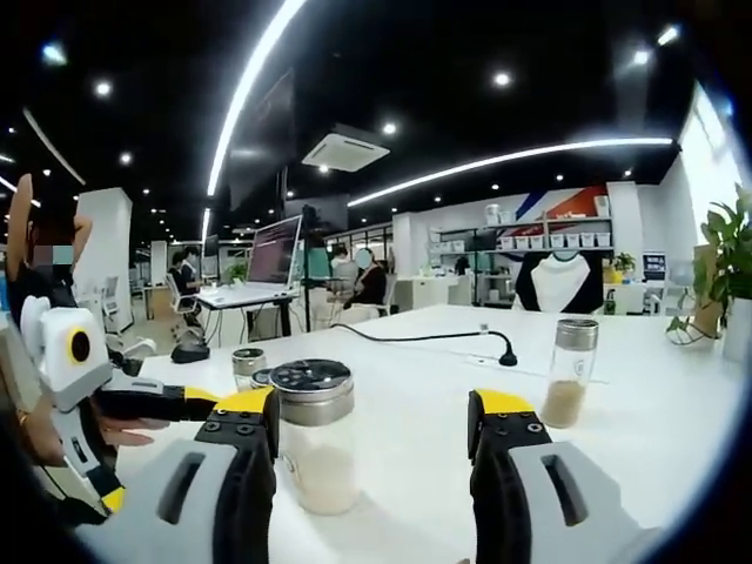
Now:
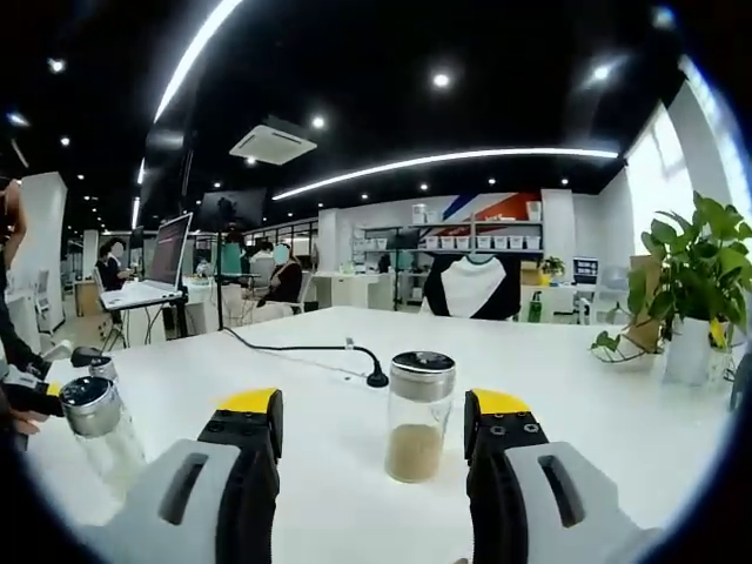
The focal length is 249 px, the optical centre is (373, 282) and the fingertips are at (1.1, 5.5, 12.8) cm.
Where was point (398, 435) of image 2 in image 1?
[555, 388]
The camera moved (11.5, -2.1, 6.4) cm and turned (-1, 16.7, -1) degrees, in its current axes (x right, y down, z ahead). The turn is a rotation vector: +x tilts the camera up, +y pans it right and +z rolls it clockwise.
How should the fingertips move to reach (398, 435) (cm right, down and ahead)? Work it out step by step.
Same point in image 1: (555, 388)
Lens distortion: too large to triangulate
Depth ≈ 18.3 cm
Right of the camera ≈ 2.2 cm
Down from the camera ≈ 13.1 cm
From the fingertips = (right, down, depth) - fingertips = (2.2, 13.1, 18.3) - (1.1, 5.5, 12.8) = (1.1, 7.6, 5.5) cm
Between the fingers? no
